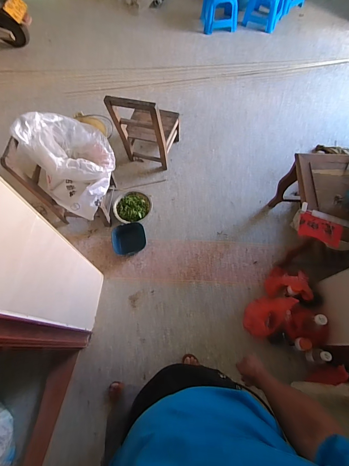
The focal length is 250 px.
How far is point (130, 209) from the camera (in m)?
1.707
